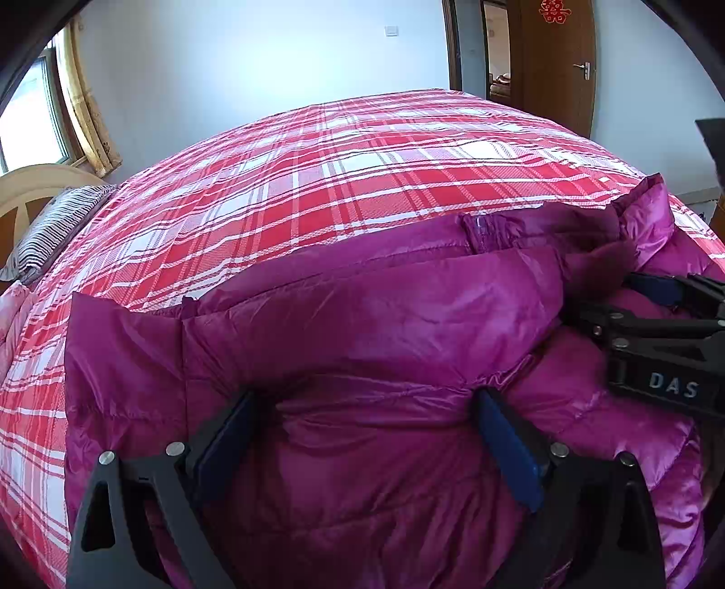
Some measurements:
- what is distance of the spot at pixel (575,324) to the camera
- Around 108 millimeters.
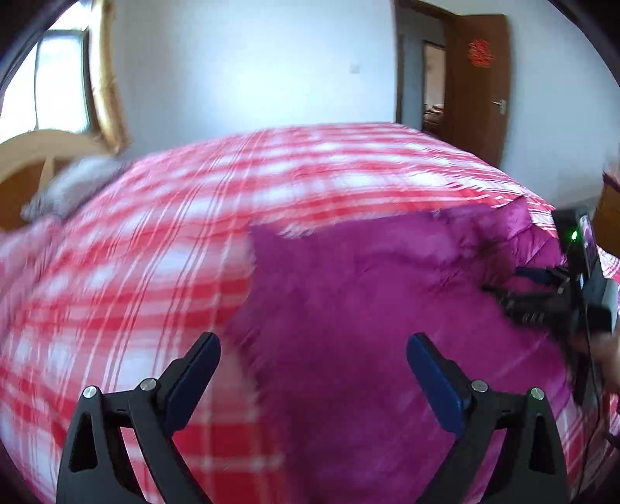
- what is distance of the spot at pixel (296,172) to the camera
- Around 501 millimeters.
